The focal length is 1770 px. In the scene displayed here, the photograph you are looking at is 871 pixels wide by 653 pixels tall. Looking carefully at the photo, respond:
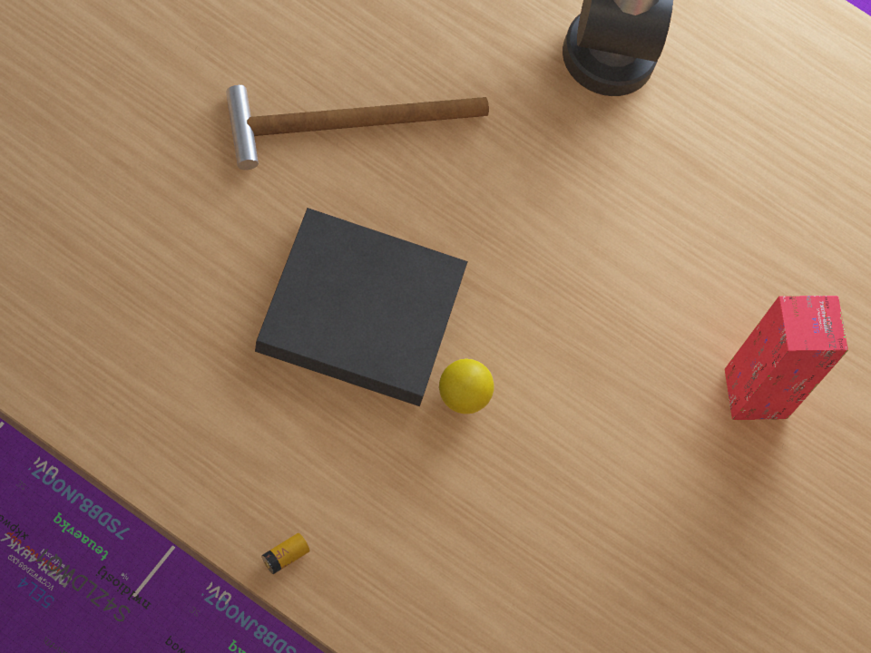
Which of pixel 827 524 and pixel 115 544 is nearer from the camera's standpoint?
pixel 827 524

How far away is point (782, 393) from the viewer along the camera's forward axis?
2.127 m

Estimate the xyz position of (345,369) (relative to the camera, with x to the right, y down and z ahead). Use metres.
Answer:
(-0.108, 0.052, 2.119)

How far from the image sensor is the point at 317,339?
6.988 feet

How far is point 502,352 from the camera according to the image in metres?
2.196

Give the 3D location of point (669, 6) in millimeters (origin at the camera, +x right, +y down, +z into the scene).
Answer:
(300, -411, 2271)

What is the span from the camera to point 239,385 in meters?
2.128

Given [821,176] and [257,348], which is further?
[821,176]

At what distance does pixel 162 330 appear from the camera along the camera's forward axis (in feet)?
7.033

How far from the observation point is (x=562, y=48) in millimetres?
2386

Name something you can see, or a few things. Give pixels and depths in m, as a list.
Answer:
- battery (286, 553): 2.024 m
- box (361, 307): 2.156 m

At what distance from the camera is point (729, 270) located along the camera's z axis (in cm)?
228.9

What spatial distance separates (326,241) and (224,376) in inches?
8.33

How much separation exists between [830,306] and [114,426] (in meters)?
0.848

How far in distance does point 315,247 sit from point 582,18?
479 mm

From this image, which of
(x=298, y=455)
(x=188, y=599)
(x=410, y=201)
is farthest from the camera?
(x=188, y=599)

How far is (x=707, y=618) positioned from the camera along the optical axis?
209.1 cm

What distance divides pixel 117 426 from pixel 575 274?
60.9 centimetres
